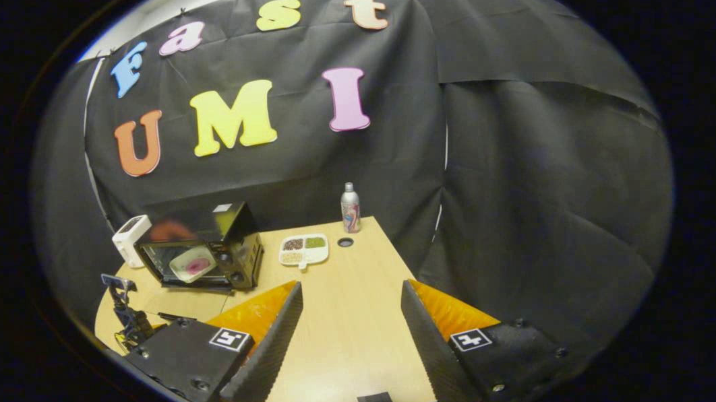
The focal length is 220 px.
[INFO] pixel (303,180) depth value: 88.3 centimeters
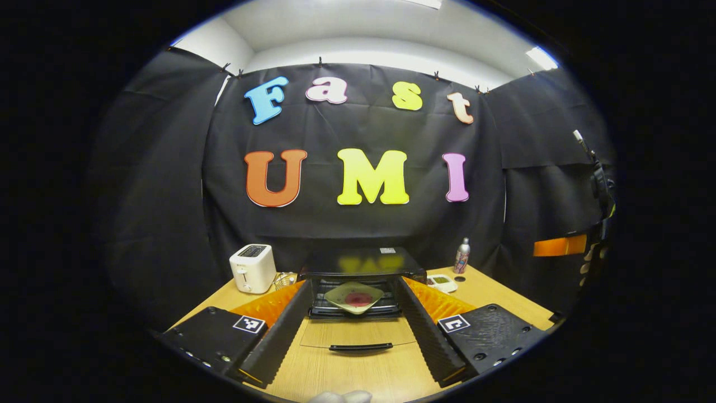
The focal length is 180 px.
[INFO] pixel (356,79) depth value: 76.7 centimeters
